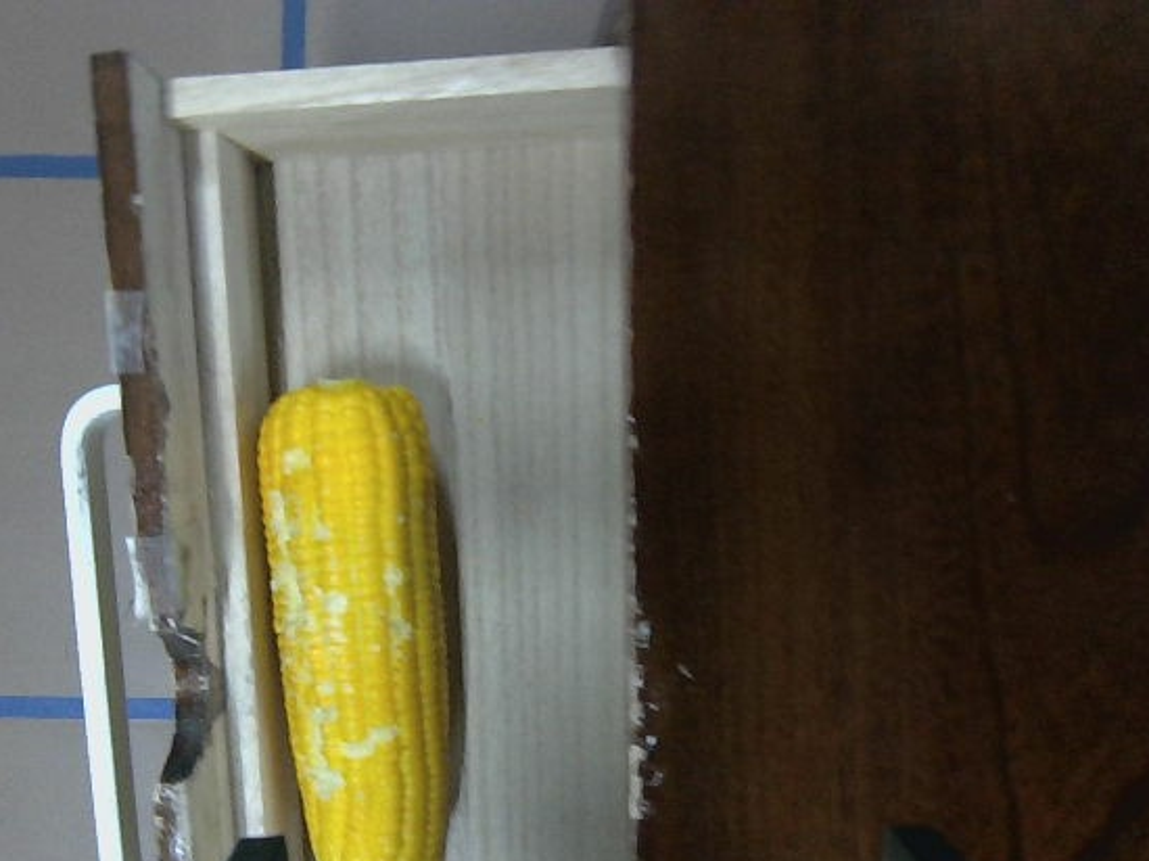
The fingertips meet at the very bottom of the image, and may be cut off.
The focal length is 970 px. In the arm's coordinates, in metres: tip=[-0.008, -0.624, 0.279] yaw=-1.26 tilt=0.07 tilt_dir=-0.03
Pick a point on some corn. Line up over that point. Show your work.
Corn: at (345, 460)
Where the gripper would land: (533, 657)
Gap right in the picture ≈ -0.053 m
Gap up in the picture ≈ 0.065 m
Picture right, in the arm's axes = (cos(yaw), sin(yaw)) = (cos(-1.26), sin(-1.26)) = (0.306, -0.952)
Picture up, in the arm's axes = (-sin(yaw), cos(yaw)) = (0.952, 0.306)
Move = gap right × picture right + gap up × picture up = -0.053 × (0.306, -0.952) + 0.065 × (0.952, 0.306) = (0.046, 0.070) m
Goal = tip + move = (-0.008, -0.624) + (0.046, 0.070) = (0.038, -0.554) m
Distance to move = √(0.046² + 0.070²) = 0.084 m
Lined up to begin with (within 0.02 m)? 0.084 ≥ 0.02, so no
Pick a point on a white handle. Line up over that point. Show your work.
White handle: at (76, 454)
Where the gripper would land: (533, 657)
Gap right in the picture ≈ -0.133 m
Gap up in the picture ≈ 0.069 m
Picture right, in the arm's axes = (cos(yaw), sin(yaw)) = (cos(-1.26), sin(-1.26)) = (0.306, -0.952)
Picture up, in the arm's axes = (-sin(yaw), cos(yaw)) = (0.952, 0.306)
Move = gap right × picture right + gap up × picture up = -0.133 × (0.306, -0.952) + 0.069 × (0.952, 0.306) = (0.025, 0.148) m
Goal = tip + move = (-0.008, -0.624) + (0.025, 0.148) = (0.017, -0.476) m
Distance to move = √(0.025² + 0.148²) = 0.150 m
Lined up to begin with (within 0.02 m)? 0.150 ≥ 0.02, so no
